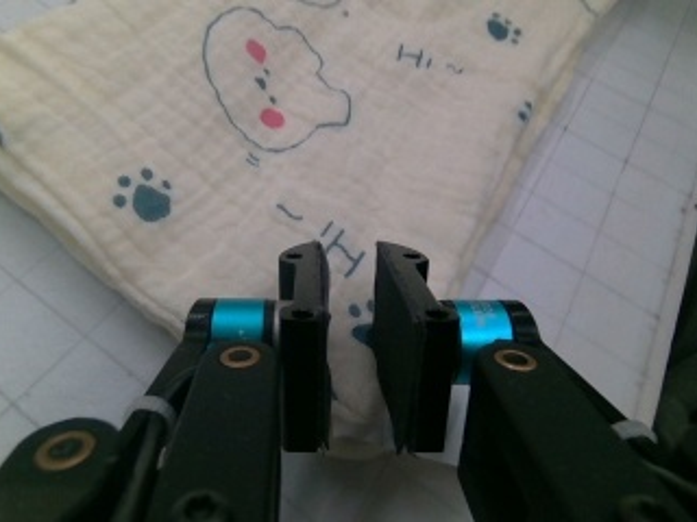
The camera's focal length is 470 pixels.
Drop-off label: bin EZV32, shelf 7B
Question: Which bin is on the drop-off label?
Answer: EZV32

Question: What's the distance to the cream printed muslin cloth at [212, 142] from the camera position?
Answer: 14 centimeters

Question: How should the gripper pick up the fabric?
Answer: Pinch a raised fold or an edge gently and lift slowly so the fabric doesn't snag.

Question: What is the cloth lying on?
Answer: A white surface with grid lines

Question: Roughly how much farther back than the spot at [454, 331] is the spot at [384, 109]?
Answer: 10 centimeters

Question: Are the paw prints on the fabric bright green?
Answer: No, the paw prints are dark blue.

